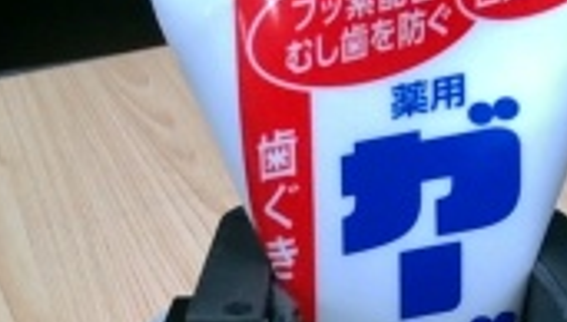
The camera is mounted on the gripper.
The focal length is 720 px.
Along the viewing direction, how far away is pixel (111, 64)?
Pixel (111, 64) sits about 48.4 cm away.
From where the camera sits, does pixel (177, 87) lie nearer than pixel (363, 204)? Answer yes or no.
no
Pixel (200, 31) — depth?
Maybe 7.1 cm.
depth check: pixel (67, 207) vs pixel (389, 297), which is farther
Pixel (67, 207) is further away.
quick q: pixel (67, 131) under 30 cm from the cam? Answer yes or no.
no
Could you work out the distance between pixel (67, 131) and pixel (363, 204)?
approx 37.6 cm
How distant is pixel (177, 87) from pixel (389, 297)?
About 39.7 cm apart.
